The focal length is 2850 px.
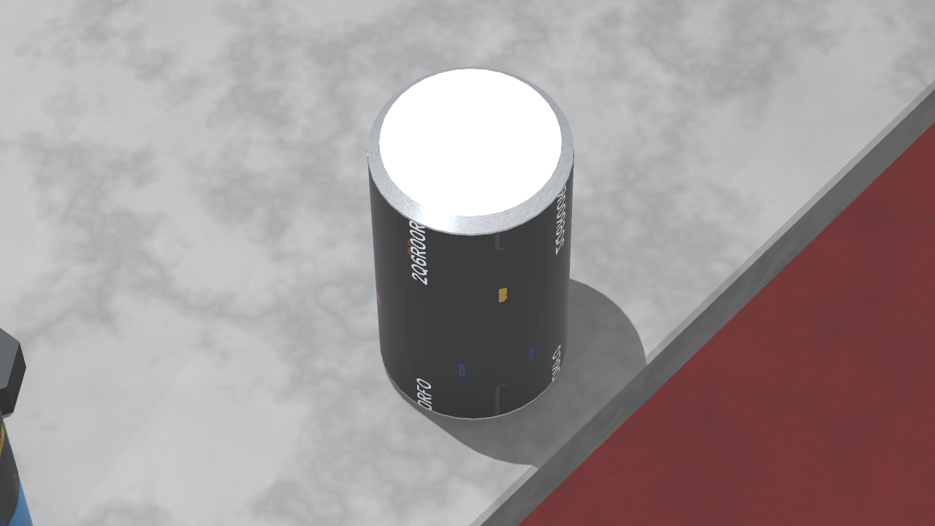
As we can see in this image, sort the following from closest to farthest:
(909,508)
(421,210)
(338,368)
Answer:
1. (421,210)
2. (338,368)
3. (909,508)

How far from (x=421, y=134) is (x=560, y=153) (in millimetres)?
45

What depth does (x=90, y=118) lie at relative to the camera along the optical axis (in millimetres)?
1066

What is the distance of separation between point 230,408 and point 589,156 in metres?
0.167

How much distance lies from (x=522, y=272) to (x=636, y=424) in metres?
1.069

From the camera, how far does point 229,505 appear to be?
38.34 inches

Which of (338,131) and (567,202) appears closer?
(567,202)

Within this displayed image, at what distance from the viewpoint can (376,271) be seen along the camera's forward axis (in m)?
0.955

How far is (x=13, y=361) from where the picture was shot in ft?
3.237

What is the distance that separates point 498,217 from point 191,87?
22.0cm

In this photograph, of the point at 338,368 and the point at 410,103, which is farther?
the point at 338,368

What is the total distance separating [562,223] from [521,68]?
0.170m

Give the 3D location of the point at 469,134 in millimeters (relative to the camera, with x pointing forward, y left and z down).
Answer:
(909, -1, -41)

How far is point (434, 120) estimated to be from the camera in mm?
912

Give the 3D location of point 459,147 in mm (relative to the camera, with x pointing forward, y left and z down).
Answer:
(906, 2, -37)

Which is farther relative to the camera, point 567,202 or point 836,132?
point 836,132

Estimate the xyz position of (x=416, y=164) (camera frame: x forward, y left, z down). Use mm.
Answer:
(902, 16, -31)

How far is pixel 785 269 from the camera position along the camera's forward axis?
2047 millimetres

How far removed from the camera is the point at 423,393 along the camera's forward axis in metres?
0.982

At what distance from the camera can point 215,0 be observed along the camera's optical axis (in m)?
1.097

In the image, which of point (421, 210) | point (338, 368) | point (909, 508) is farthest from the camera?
point (909, 508)

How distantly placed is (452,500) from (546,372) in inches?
2.15

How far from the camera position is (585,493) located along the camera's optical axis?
76.63 inches
